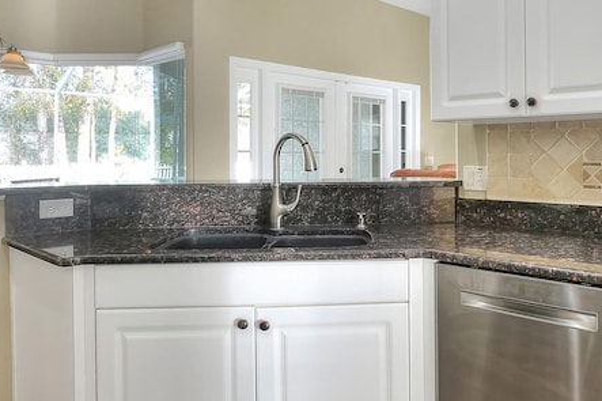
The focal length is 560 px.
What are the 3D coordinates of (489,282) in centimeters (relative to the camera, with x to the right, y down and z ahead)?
(54, 23, 158)

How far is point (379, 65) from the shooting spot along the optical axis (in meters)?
6.01

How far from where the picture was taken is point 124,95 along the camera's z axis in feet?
16.3

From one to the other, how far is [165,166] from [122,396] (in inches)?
129

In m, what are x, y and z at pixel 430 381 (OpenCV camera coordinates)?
(0.40, 0.56, 1.73)

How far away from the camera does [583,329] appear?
141 centimetres

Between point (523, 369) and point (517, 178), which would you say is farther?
point (517, 178)

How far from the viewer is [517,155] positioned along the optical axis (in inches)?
85.7

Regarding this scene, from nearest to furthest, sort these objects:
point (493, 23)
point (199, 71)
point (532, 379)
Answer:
point (532, 379) < point (493, 23) < point (199, 71)

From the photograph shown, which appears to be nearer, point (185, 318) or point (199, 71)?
point (185, 318)

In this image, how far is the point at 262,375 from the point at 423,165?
16.7ft

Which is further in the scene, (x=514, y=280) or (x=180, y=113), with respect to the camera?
(x=180, y=113)

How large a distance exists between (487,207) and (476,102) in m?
0.51

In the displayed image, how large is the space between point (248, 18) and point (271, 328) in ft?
12.0

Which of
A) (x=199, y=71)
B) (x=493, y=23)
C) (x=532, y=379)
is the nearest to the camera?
(x=532, y=379)

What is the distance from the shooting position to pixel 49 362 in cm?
181

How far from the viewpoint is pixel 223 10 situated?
4599 millimetres

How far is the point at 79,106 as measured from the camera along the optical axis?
5.00 metres

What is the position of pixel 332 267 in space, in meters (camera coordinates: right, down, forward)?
(0.10, 0.20, 1.70)

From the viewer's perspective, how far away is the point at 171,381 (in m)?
1.68

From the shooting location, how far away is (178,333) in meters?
1.67

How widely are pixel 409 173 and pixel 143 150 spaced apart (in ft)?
8.22

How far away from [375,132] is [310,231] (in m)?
4.03
